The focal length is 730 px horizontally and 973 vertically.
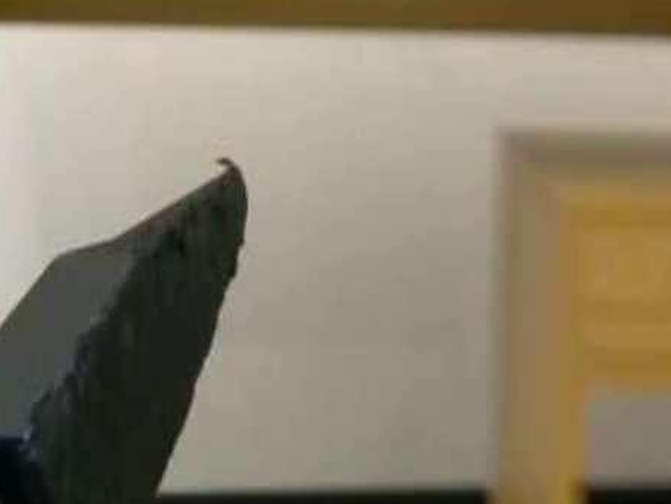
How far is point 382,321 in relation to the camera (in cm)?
106.4

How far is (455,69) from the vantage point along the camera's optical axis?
98.6 cm

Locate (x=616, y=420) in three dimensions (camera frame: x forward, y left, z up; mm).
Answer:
(1052, -426, -195)

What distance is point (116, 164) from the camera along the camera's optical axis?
3.515 feet

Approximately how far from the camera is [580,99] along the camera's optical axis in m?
0.97

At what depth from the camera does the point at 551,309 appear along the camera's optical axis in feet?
1.43

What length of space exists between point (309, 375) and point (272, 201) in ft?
0.65

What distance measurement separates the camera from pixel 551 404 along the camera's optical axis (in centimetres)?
44.4

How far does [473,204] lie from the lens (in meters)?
1.02

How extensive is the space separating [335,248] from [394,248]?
8.3cm

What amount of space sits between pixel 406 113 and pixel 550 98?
0.670 ft

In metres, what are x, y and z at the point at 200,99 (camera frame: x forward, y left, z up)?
(1.038, 0.177, 0.158)

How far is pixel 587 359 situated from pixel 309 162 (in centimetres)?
65.3

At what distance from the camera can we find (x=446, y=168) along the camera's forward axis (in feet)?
3.33

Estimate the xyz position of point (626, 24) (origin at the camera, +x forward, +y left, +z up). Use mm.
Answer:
(657, -282, 166)

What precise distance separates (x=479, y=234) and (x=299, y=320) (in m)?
0.27

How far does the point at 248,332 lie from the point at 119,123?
0.28 metres

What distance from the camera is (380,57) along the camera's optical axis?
39.20 inches
